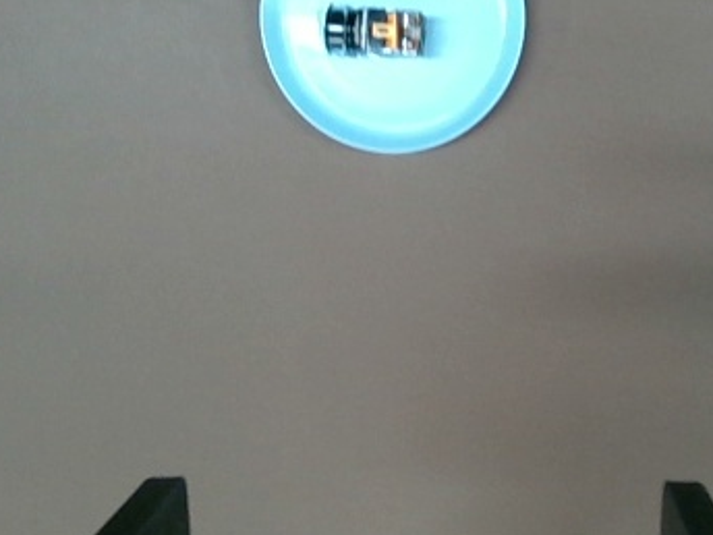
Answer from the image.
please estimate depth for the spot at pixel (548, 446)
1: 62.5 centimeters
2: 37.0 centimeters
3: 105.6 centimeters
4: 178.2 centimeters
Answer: 1: 62.5 centimeters
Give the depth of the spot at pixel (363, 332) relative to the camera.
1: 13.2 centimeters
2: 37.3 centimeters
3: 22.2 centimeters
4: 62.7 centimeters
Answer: 4: 62.7 centimeters
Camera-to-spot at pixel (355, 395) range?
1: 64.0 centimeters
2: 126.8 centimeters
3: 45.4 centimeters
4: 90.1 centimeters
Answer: 1: 64.0 centimeters
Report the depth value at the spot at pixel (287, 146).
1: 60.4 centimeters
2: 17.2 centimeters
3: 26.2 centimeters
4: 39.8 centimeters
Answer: 1: 60.4 centimeters
